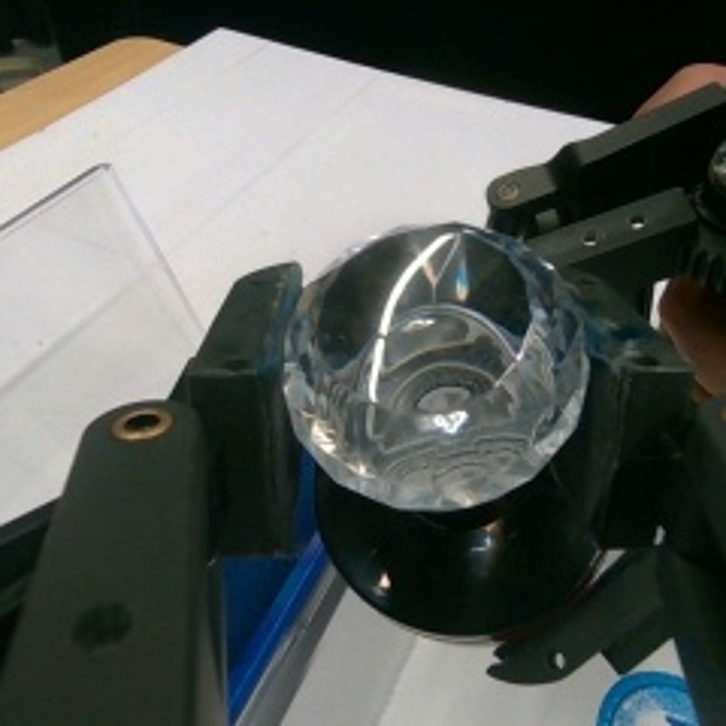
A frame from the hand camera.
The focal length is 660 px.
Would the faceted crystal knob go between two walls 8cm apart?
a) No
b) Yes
b) Yes
